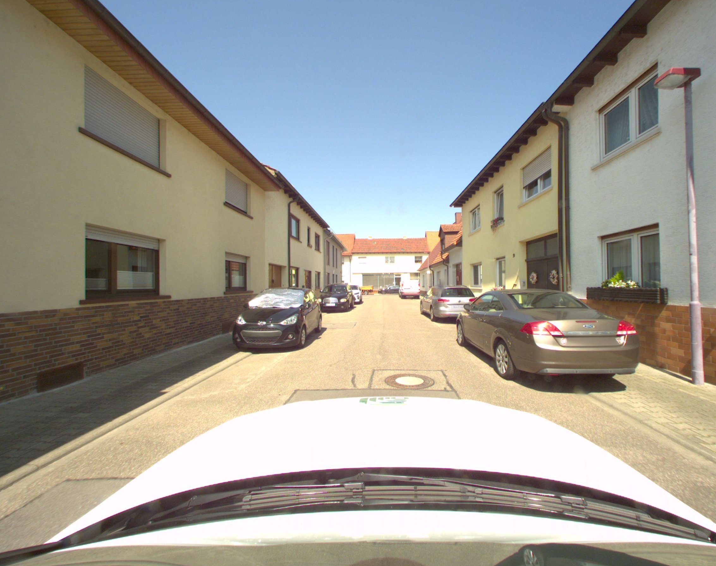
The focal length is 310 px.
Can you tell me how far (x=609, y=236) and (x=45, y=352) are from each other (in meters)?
10.2

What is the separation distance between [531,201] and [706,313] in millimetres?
6077

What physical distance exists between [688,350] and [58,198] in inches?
385

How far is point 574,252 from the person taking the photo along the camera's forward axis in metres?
7.31

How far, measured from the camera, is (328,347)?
7725mm

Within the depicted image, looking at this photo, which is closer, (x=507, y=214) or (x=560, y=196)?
(x=560, y=196)

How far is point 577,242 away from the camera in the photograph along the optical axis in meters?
7.17

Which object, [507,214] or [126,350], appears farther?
[507,214]

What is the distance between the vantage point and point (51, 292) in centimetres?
494

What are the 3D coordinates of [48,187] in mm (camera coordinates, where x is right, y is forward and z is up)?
(-4576, 4916, 1413)

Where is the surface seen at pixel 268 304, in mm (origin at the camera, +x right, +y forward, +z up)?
(-2305, 8230, -542)

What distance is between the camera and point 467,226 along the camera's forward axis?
16.8 metres

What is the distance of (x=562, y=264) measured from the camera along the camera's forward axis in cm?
773

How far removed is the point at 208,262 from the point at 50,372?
4600 millimetres

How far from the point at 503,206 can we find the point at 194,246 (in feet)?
35.1

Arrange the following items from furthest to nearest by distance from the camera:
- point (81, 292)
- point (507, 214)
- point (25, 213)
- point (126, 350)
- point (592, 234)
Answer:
point (507, 214)
point (592, 234)
point (126, 350)
point (81, 292)
point (25, 213)

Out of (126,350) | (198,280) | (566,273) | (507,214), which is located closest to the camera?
(126,350)

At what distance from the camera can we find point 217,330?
31.0ft

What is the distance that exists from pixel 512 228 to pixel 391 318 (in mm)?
5939

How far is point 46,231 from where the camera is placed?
487 centimetres

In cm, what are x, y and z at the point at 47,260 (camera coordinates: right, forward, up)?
(-454, 487, 32)

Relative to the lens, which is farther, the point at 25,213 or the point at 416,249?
the point at 416,249

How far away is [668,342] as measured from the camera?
4.76m
